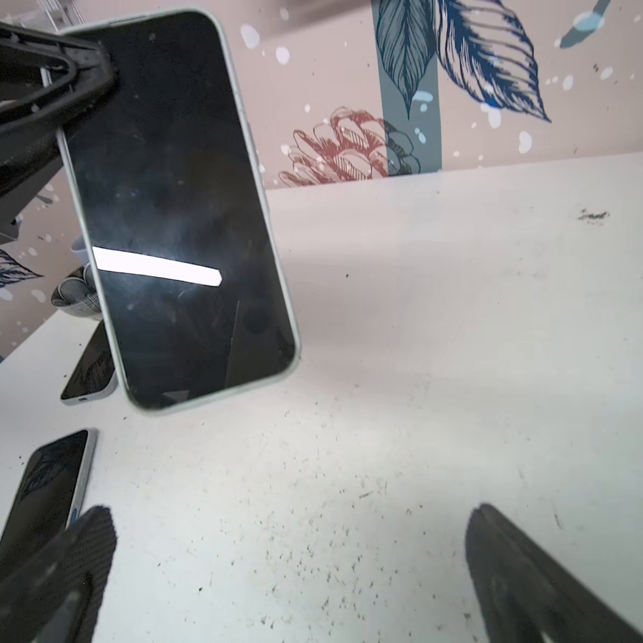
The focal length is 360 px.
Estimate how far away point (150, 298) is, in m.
0.148
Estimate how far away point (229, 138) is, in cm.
14.7
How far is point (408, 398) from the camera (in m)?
0.318
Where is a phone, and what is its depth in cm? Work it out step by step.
Pixel: (159, 150)
Endpoints: (82, 227), (260, 183)
Size in pixels = √((260 − 82)² + (227 − 183)²) = 183 px
Actual size ≈ 7.4 cm
Depth = focal length × actual size ÷ size in pixels = 360 × 7.4 ÷ 183 = 14.6 cm
